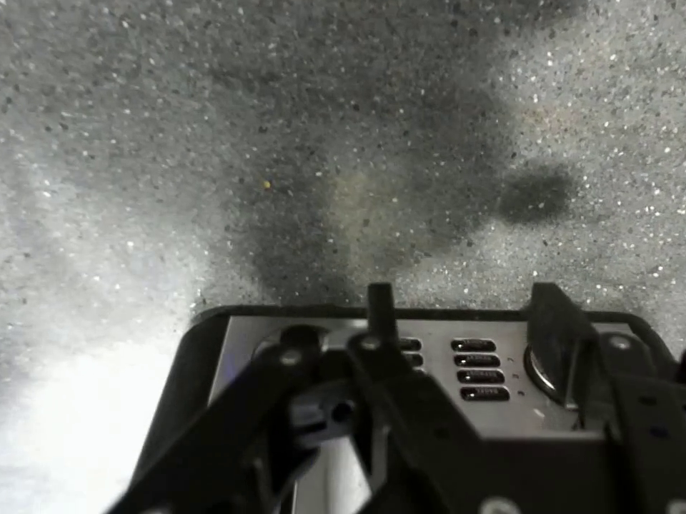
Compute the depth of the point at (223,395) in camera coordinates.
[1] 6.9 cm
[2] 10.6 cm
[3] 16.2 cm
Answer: [2] 10.6 cm
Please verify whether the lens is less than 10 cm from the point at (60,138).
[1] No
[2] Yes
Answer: [1] No
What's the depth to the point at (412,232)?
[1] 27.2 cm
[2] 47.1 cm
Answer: [1] 27.2 cm
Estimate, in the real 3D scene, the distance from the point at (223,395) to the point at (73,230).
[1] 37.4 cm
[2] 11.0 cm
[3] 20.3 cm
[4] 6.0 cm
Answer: [3] 20.3 cm
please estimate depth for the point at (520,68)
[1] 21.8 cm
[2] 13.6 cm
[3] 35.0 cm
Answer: [1] 21.8 cm
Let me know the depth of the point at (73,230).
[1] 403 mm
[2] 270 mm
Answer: [2] 270 mm
